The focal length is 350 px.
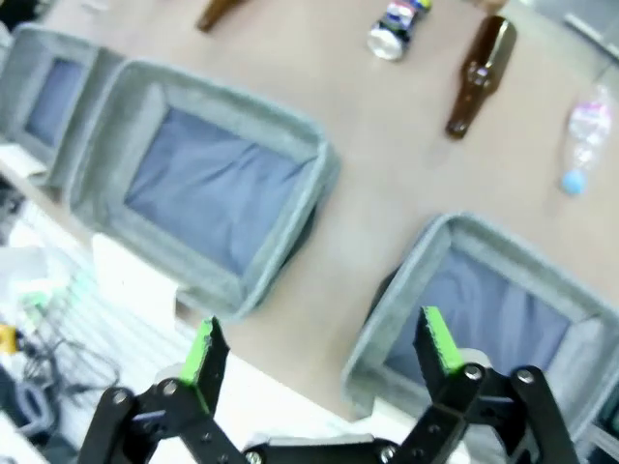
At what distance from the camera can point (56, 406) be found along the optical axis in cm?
60.4

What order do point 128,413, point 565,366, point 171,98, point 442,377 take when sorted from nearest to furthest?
1. point 128,413
2. point 442,377
3. point 565,366
4. point 171,98

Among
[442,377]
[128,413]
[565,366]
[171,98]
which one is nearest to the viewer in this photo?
[128,413]

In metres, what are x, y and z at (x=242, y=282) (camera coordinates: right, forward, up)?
(-0.081, 0.416, -0.052)

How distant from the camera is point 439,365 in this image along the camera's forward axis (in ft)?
0.371

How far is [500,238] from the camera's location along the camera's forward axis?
296 mm

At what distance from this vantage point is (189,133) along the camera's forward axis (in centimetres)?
43.7

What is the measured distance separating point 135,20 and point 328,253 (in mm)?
513

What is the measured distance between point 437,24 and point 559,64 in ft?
0.641

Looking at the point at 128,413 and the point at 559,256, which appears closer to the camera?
the point at 128,413

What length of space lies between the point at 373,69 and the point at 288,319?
33.3 cm

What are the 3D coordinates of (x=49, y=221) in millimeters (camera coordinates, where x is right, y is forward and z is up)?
(-578, 634, 38)

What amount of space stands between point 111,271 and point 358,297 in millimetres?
299

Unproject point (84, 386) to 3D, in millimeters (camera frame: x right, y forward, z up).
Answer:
(-484, 603, -316)

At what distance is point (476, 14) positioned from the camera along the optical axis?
0.398 m

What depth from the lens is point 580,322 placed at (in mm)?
336

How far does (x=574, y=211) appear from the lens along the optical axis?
37.0cm

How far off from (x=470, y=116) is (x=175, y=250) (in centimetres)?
39.9

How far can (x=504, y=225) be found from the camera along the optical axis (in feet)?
1.260

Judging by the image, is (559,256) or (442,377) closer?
(442,377)

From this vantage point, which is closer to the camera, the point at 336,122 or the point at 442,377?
the point at 442,377

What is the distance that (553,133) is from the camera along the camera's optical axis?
378 millimetres

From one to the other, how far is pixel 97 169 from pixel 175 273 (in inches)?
7.09
